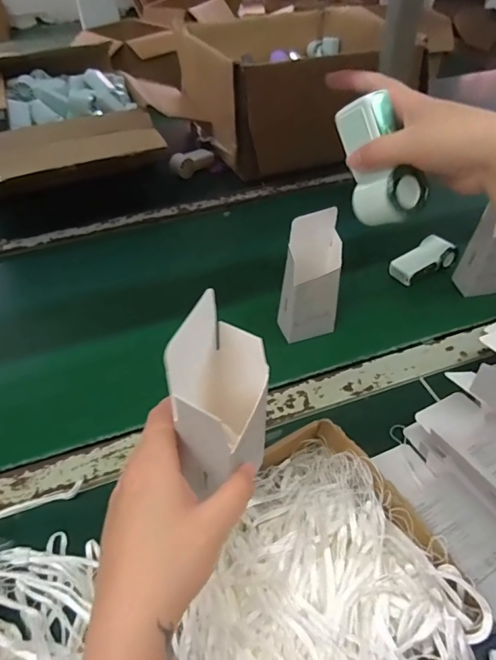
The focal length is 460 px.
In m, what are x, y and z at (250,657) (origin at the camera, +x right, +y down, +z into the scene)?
(0.002, 0.212, 0.297)

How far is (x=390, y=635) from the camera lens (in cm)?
30.6

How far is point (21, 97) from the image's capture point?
0.902 meters

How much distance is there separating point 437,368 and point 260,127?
0.516 metres

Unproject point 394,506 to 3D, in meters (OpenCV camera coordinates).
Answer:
(0.118, 0.142, 0.371)

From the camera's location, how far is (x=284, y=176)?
863mm

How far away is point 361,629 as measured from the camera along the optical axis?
0.305 metres

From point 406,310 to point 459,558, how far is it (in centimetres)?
37.4

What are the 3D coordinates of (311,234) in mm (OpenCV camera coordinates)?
(68, -103, 497)

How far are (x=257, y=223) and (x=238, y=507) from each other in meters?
0.612

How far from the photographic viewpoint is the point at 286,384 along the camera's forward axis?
527 millimetres

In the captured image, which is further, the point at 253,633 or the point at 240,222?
the point at 240,222

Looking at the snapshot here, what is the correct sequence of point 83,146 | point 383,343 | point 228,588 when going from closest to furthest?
point 228,588 → point 383,343 → point 83,146

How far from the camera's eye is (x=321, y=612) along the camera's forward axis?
31.2 cm

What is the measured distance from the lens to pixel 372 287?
2.184 ft

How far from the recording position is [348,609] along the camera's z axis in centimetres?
31.4

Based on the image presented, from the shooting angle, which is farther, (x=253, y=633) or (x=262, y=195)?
(x=262, y=195)

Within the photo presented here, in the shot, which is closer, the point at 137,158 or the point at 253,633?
the point at 253,633

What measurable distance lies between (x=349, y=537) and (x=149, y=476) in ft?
0.621

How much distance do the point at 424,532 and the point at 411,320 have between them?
352mm

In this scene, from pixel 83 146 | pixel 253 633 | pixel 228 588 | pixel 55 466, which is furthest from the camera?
pixel 83 146

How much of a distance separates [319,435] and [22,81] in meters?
0.883

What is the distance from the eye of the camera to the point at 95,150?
30.06 inches
